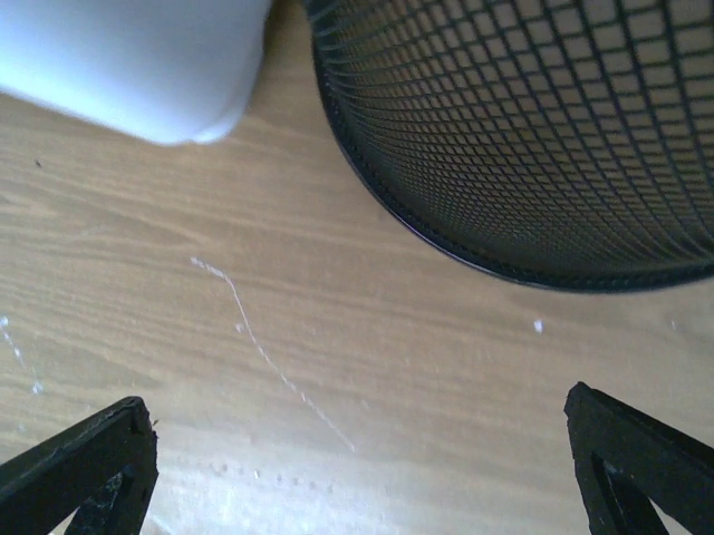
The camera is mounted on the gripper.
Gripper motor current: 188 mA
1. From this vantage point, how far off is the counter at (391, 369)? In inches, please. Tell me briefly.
I'd say 7.5 inches.
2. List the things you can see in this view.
Black mesh object, white object, wooden surface, gripper fingers
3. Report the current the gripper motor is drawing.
188 mA
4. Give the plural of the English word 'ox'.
Oxen
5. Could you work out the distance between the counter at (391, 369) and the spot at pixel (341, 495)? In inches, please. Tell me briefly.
Roughly 2.4 inches.
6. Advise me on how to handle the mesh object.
Grip it gently so that the thin mesh does not bend.
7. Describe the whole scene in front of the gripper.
The camera looks at a brown wood-grain surface with pale scratches and specks on it. Objects stand along the upper edge of the view, and two dark gripper fingers reach in from the lower corners. Light reflects off the lower part of the surface.
